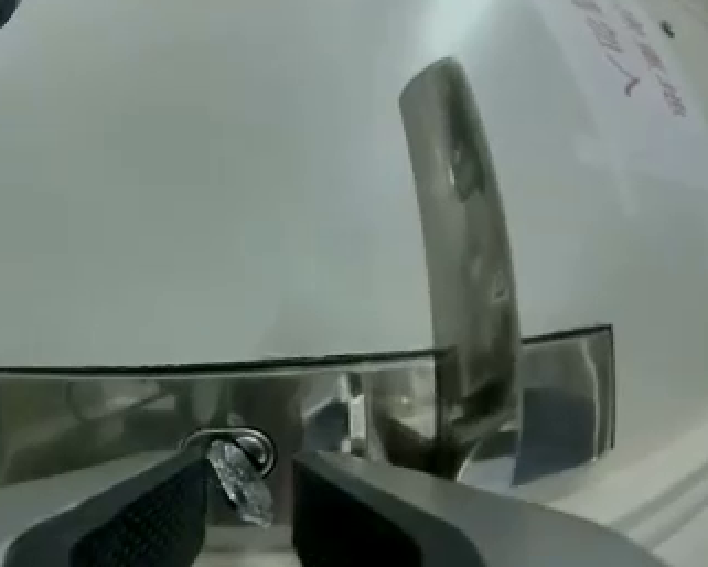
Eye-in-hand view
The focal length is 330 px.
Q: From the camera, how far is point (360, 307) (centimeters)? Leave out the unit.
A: 14.8
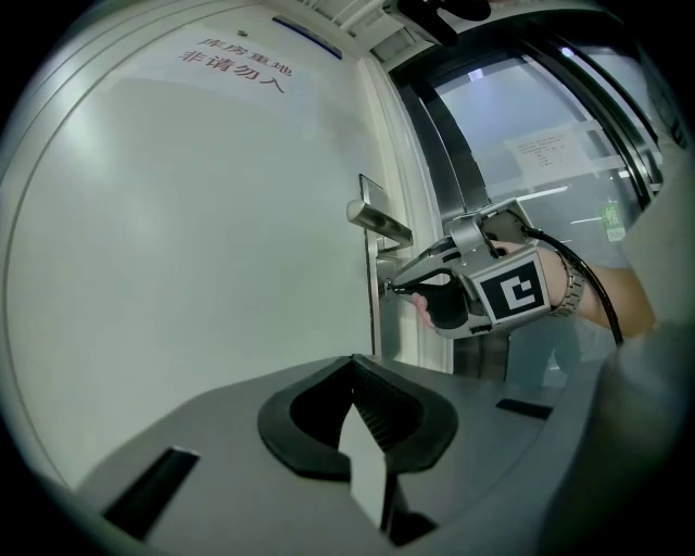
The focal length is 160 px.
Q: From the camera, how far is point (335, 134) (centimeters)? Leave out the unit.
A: 23.2
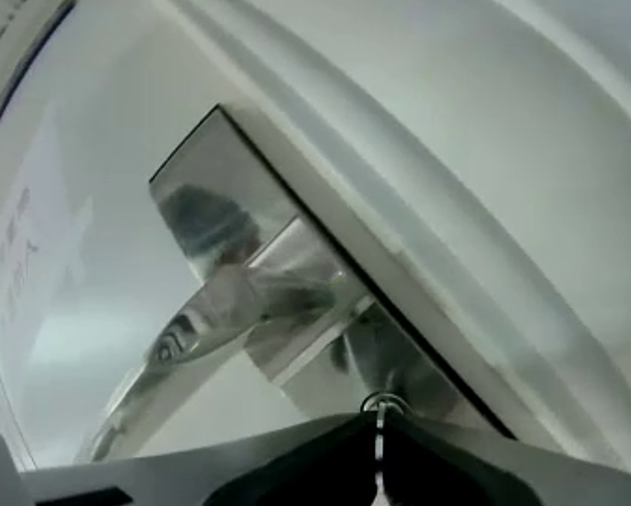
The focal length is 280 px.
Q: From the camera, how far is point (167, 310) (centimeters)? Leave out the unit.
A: 16.9
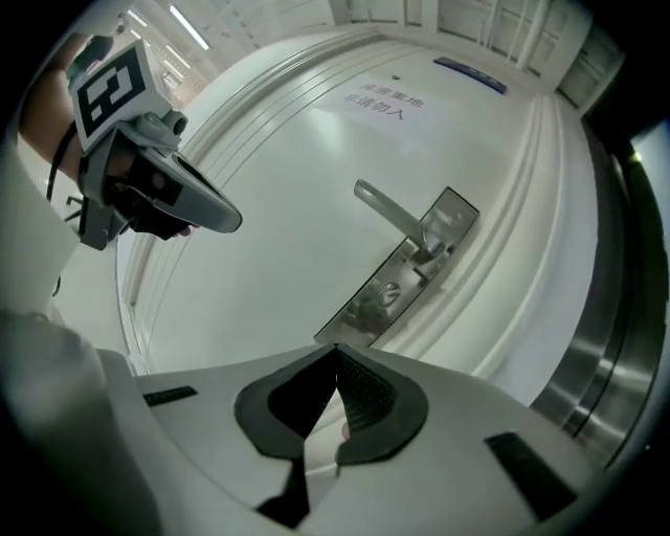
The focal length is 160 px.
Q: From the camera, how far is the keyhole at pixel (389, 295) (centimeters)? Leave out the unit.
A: 21.0
